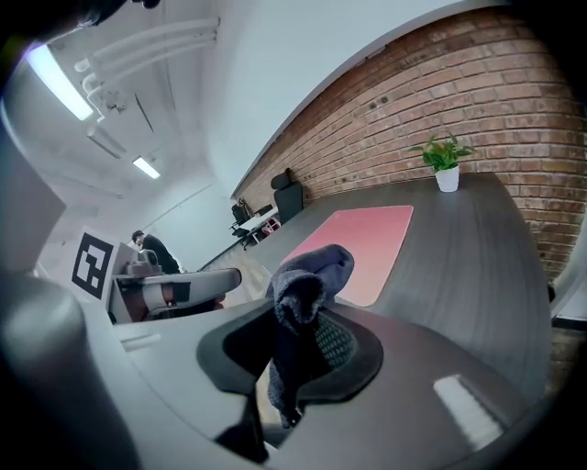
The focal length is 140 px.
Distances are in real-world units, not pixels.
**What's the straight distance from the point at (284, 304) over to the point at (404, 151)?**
87.7 cm.

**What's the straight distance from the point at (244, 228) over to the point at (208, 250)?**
281.0 cm.

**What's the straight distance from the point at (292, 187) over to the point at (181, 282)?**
132.1 cm.

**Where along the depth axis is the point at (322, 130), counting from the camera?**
84.2 cm.

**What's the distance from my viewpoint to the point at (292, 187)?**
133.8 cm.

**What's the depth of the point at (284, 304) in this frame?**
7.5 cm.

